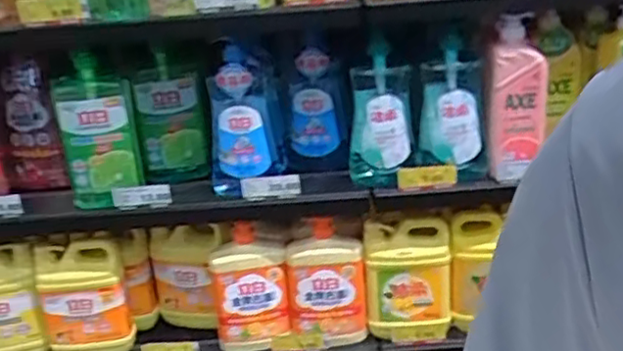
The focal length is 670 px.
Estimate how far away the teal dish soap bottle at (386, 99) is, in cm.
107.1
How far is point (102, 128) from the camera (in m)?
1.024
